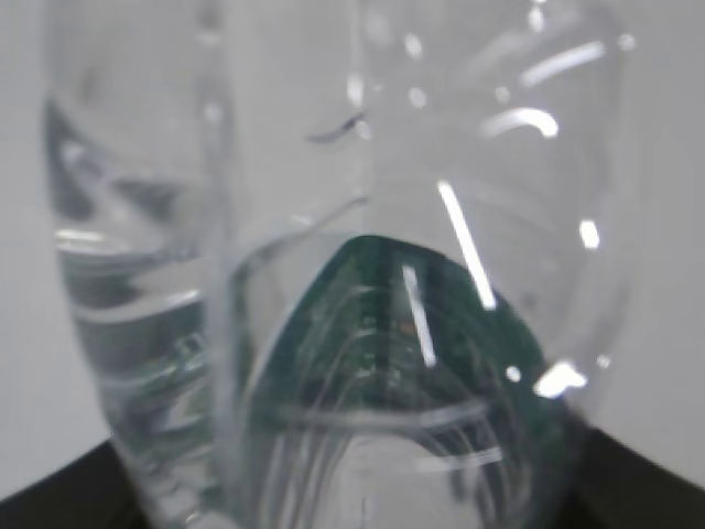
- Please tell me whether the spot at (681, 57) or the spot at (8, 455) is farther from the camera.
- the spot at (681, 57)
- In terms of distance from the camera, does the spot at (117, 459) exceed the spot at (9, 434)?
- no
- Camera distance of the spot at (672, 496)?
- 0.064 metres
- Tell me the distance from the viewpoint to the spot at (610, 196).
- 0.213 metres
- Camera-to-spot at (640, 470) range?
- 0.071 metres
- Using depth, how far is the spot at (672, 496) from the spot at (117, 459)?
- 0.070 metres
